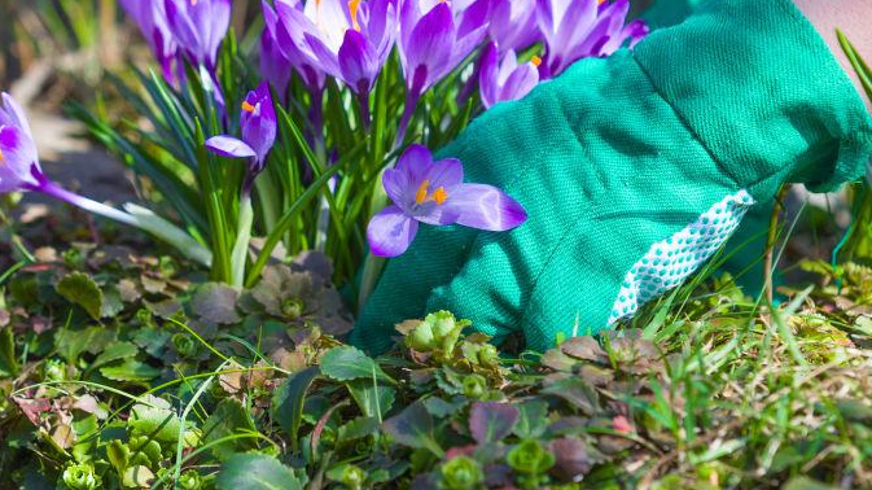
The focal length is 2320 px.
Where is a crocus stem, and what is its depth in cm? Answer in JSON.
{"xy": [136, 222], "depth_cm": 67.5}
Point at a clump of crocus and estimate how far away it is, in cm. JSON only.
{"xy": [320, 84], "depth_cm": 65.3}
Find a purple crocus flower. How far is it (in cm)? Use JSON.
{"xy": [0, 157], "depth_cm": 64.3}
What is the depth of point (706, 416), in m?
0.592
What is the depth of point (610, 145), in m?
0.624
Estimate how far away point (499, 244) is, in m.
0.629
